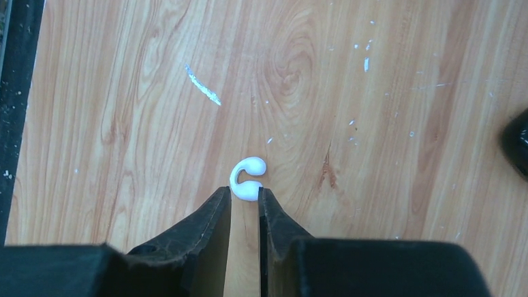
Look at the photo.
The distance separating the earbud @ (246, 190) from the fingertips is 4.1 cm.
